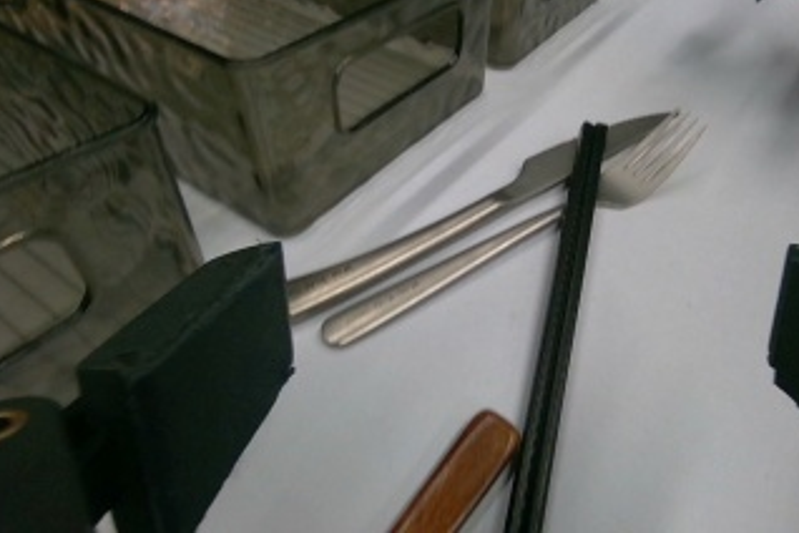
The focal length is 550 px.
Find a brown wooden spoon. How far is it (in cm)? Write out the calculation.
Position in the image: (458, 489)
Edges: (438, 468), (481, 499)
Apparent span = sqrt((481 - 438)**2 + (499 - 468)**2) = 53 px
Actual span ~ 1.4 cm
Distance from the camera = focal length * actual span / apparent span = 550 * 1.4 / 53 = 14.5 cm
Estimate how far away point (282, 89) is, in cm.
17.8
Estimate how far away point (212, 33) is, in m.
0.331
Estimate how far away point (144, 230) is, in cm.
15.5
